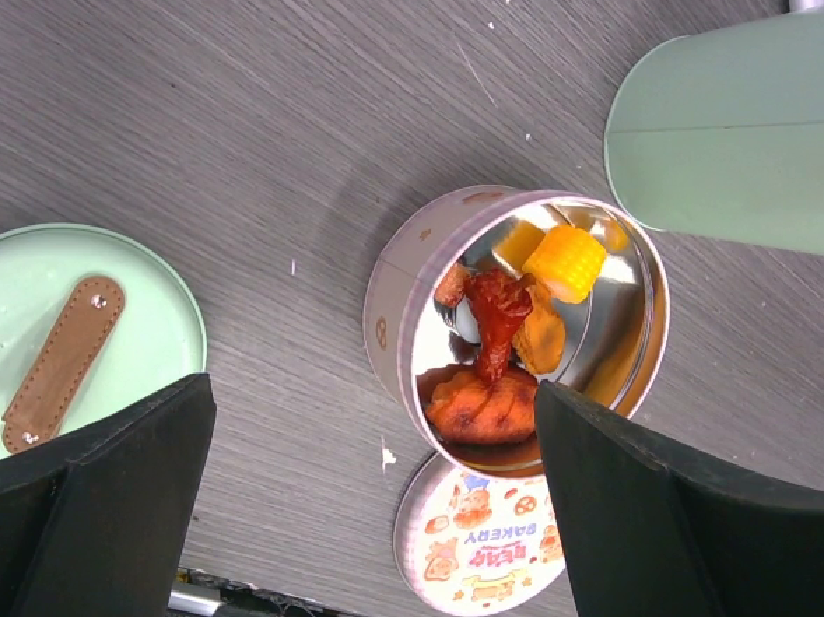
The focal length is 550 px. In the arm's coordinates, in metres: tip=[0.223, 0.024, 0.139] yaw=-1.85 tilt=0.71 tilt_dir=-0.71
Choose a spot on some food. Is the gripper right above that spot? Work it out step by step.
Food: at (472, 410)
Where the gripper would land: (288, 299)
Gap right in the picture ≈ 0.085 m
Gap up in the picture ≈ -0.057 m
Picture right, in the arm's axes = (cos(yaw), sin(yaw)) = (cos(-1.85), sin(-1.85)) = (-0.276, -0.961)
Picture up, in the arm's axes = (-sin(yaw), cos(yaw)) = (0.961, -0.276)
Move = gap right × picture right + gap up × picture up = 0.085 × (-0.276, -0.961) + (-0.057) × (0.961, -0.276) = (-0.078, -0.066) m
New position = tip + move = (0.223, 0.024) + (-0.078, -0.066) = (0.145, -0.042) m
Length of the move = √((-0.078)² + (-0.066)²) = 0.102 m
Lined up (within 0.02 m)? 0.102 ≥ 0.02, so no
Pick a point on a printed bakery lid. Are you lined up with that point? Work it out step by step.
Printed bakery lid: at (479, 550)
Where the gripper would land: (288, 299)
Gap right in the picture ≈ 0.109 m
Gap up in the picture ≈ -0.161 m
Picture right, in the arm's axes = (cos(yaw), sin(yaw)) = (cos(-1.85), sin(-1.85)) = (-0.276, -0.961)
Picture up, in the arm's axes = (-sin(yaw), cos(yaw)) = (0.961, -0.276)
Move = gap right × picture right + gap up × picture up = 0.109 × (-0.276, -0.961) + (-0.161) × (0.961, -0.276) = (-0.185, -0.060) m
New position = tip + move = (0.223, 0.024) + (-0.185, -0.060) = (0.038, -0.036) m
Length of the move = √((-0.185)² + (-0.060)²) = 0.194 m
Lined up (within 0.02 m)? 0.194 ≥ 0.02, so no
